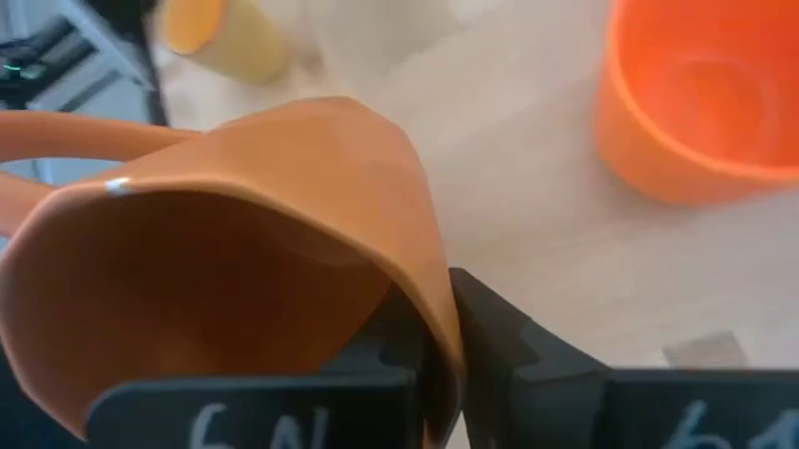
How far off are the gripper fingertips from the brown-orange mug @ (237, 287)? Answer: 7.0 cm.
